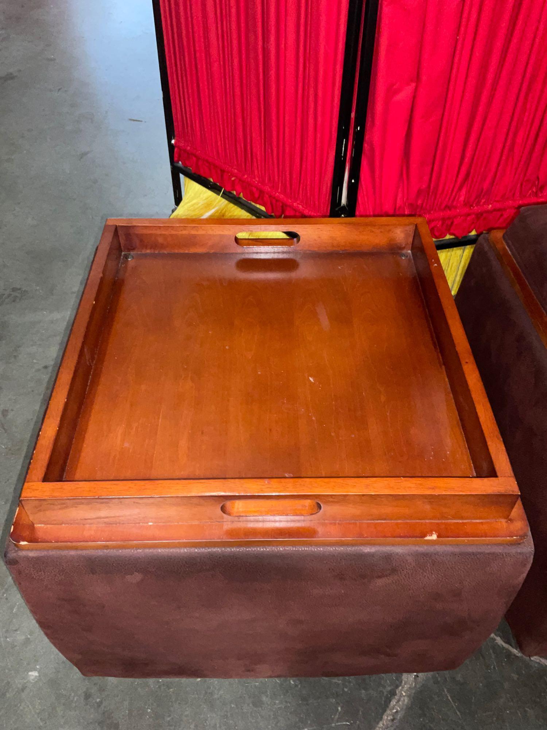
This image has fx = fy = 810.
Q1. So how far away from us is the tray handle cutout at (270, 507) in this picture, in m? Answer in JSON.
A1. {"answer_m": 0.706}

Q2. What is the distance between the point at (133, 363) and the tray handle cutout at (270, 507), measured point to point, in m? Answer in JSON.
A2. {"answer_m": 0.226}

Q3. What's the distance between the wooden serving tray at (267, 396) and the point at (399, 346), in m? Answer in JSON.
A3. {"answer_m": 0.156}

